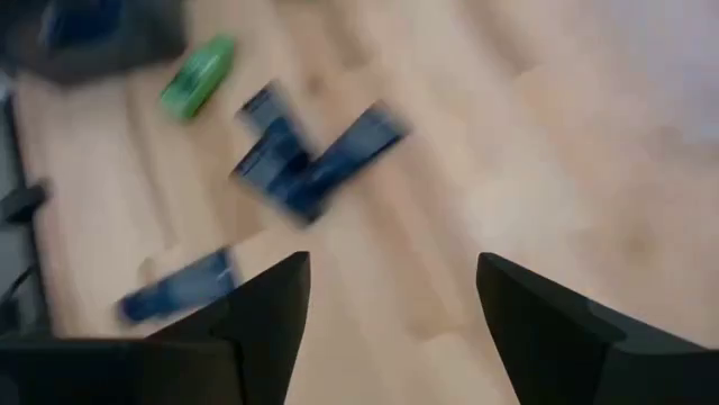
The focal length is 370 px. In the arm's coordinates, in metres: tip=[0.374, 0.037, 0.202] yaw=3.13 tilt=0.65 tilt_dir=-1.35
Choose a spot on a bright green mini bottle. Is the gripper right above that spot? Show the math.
Bright green mini bottle: pixel (203, 72)
Where the gripper would land: (415, 292)
Offset right in the image: about -0.207 m
Offset up in the image: about 0.221 m
Image right, in the arm's axes = (cos(yaw), sin(yaw)) = (cos(3.13), sin(3.13)) = (-1.000, 0.012)
Image up, in the arm's axes = (-sin(yaw), cos(yaw)) = (-0.012, -1.000)
Move = offset right * image right + offset up * image up = -0.207 * (-1.000, 0.012) + 0.221 * (-0.012, -1.000) = (0.204, -0.223) m
Target = tip + move = (0.374, 0.037) + (0.204, -0.223) = (0.578, -0.186) m
Distance to move = sqrt(0.204^2 + (-0.223)^2) = 0.302 m
Lined up (within 0.02 m)? 0.302 >= 0.02, so no
